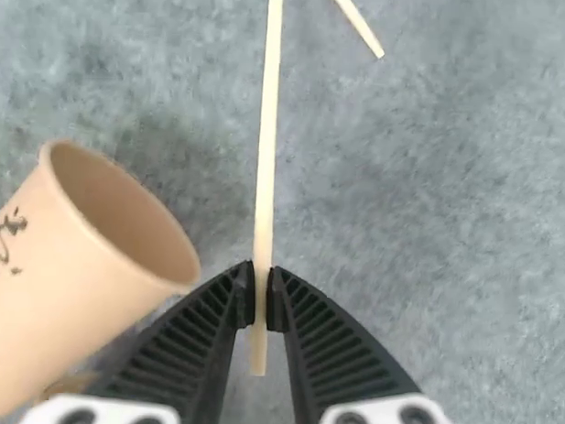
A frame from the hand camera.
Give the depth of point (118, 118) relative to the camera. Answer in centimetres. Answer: 18.8 cm
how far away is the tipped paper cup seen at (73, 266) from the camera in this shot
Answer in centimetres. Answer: 12.3 cm
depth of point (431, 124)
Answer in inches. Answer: 8.6 in
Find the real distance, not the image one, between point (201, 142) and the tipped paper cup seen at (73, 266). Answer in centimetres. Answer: 9.2 cm
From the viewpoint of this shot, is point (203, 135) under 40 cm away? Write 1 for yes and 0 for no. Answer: 1
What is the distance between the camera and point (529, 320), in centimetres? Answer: 24.6 cm
